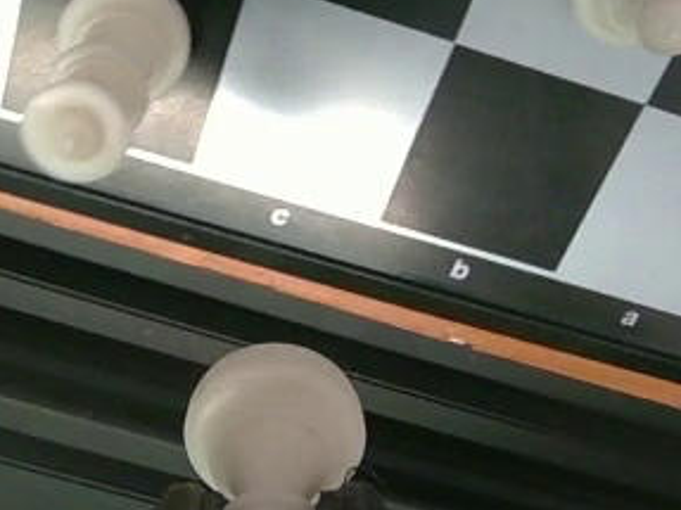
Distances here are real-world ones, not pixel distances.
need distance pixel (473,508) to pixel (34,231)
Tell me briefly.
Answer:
~4.6 in
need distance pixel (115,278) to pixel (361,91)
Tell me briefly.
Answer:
~3.4 in
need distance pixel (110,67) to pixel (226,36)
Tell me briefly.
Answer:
~1.2 in
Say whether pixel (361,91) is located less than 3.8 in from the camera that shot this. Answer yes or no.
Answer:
no
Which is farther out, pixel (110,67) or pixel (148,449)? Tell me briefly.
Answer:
Pixel (148,449) sits farther back.
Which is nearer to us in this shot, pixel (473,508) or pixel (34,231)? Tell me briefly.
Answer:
The nearer one is pixel (34,231).
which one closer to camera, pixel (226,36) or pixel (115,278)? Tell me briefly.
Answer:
That would be pixel (226,36).
